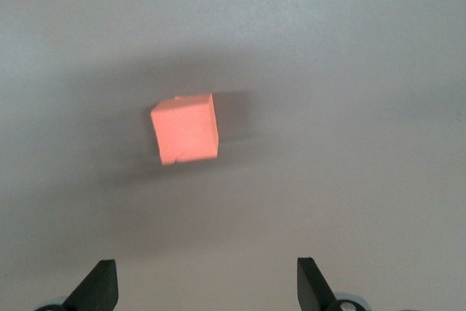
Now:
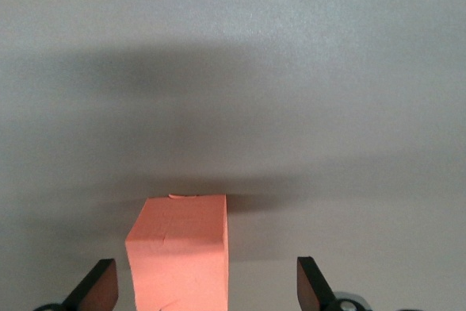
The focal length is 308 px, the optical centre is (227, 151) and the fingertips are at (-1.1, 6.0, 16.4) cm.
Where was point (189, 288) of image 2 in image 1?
[192, 140]
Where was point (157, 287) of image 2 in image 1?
[172, 143]
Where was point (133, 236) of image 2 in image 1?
[155, 111]
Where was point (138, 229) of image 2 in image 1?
[157, 109]
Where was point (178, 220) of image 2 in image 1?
[182, 104]
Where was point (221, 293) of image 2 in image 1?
[211, 142]
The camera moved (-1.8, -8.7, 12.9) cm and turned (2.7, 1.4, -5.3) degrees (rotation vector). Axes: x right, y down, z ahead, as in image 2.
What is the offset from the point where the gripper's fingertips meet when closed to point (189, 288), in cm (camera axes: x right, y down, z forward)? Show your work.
In image 1: (192, 140)
Lens distortion: small
Without the rotation = (192, 140) rotated by (-2.7, -1.4, 5.3) degrees = (185, 151)
Disparity in y = 151 − 288 = -137 px
Pixels from centre = 151 − 151 = 0 px
Depth = (focal length × move down − pixels from centre × move ahead) ÷ disparity = (308 × (-8.7) − 0 × 12.9) ÷ (-137) = (-2679.6 − 0) ÷ (-137) = -2679.6 ÷ (-137) = 19.6 cm
Right of the camera = (x − centre x) × depth ÷ focal length = (189 − 227) × 19.6 ÷ 308 = -2.4 cm
Down from the camera = (y − centre y) × depth ÷ focal length = (288 − 151) × 19.6 ÷ 308 = 8.7 cm
Offset = (right, down, depth) − fingertips = (-2.4, 8.7, 19.6) − (-1.1, 6.0, 16.4) = (-1.3, 2.7, 3.2) cm
If I closed now, would that point be between the fingertips? no
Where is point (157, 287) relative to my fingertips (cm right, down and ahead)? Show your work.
In image 1: (172, 143)
Lens distortion: small
Without the rotation = (172, 143) rotated by (-2.7, -1.4, 5.3) degrees = (165, 152)
Disparity in y = 152 − 287 = -135 px
Pixels from centre = 152 − 151 = 1 px
Depth = (focal length × move down − pixels from centre × move ahead) ÷ disparity = (308 × (-8.7) − 1 × 12.9) ÷ (-135) = (-2679.6 − 12.9) ÷ (-135) = -2692.5 ÷ (-135) = 19.9 cm
Right of the camera = (x − centre x) × depth ÷ focal length = (157 − 227) × 19.9 ÷ 308 = -4.5 cm
Down from the camera = (y − centre y) × depth ÷ focal length = (287 − 151) × 19.9 ÷ 308 = 8.8 cm
Offset = (right, down, depth) − fingertips = (-4.5, 8.8, 19.9) − (-1.1, 6.0, 16.4) = (-3.4, 2.8, 3.5) cm
If I closed now, would that point be between the fingertips? no
